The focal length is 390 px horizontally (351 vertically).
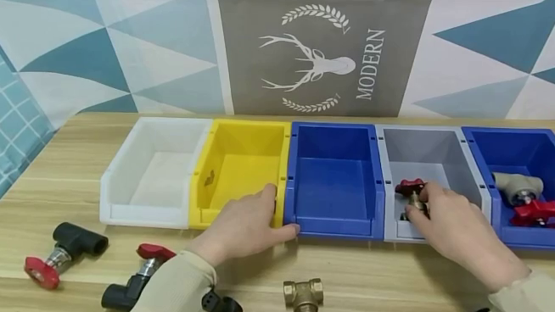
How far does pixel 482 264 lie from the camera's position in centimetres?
40.0

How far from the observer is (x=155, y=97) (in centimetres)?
71.4

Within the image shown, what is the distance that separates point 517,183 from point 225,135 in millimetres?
420

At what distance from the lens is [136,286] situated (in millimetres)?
461

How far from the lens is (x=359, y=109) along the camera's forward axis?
2.309ft

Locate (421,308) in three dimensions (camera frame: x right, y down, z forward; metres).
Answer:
(0.159, 0.184, 0.465)

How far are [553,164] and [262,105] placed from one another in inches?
17.64

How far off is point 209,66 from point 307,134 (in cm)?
21.2

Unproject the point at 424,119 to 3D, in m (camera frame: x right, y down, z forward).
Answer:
(0.263, -0.073, 0.705)

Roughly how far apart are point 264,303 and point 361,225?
0.15m

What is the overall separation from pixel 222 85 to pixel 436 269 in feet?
1.46

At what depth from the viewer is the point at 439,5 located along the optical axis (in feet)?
1.72

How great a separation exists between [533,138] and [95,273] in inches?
24.84

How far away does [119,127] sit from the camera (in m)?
0.74

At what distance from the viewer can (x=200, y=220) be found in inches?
20.41

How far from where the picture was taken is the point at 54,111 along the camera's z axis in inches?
28.60

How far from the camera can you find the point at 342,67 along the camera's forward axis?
0.62 metres

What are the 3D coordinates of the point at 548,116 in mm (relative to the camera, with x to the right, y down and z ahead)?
(468, -77, 681)
